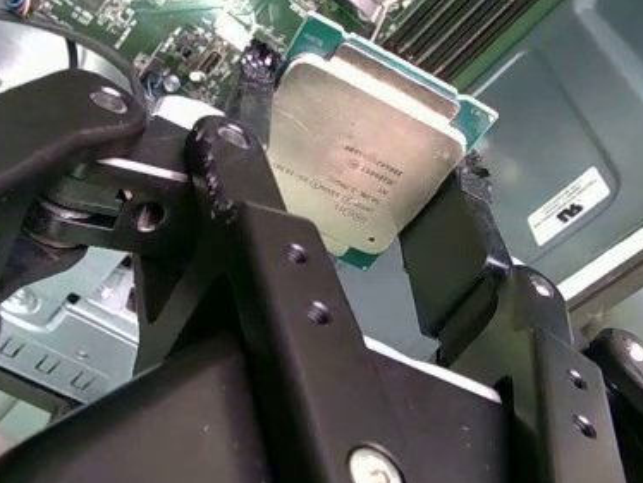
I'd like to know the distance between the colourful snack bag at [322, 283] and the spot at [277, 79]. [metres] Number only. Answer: Colourful snack bag not visible.
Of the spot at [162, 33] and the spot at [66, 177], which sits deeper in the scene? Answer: spot at [162, 33]
